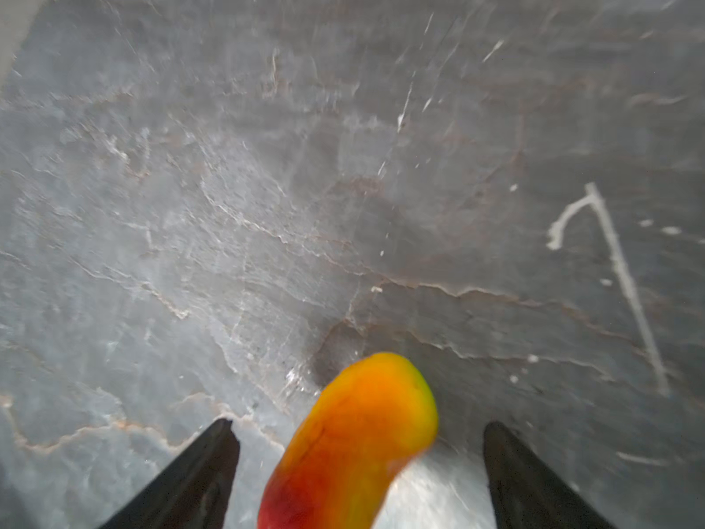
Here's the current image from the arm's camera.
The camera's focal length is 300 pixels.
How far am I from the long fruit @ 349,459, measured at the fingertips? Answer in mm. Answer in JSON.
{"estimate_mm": 15}
